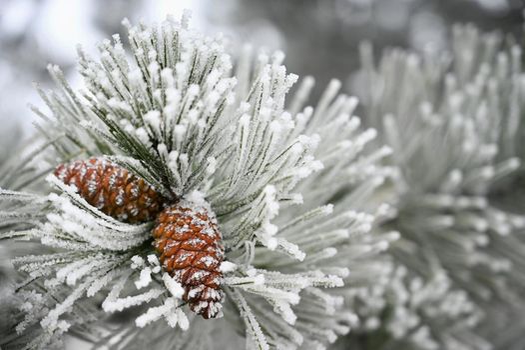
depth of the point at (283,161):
389mm
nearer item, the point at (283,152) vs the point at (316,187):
the point at (283,152)
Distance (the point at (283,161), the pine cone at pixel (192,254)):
57mm
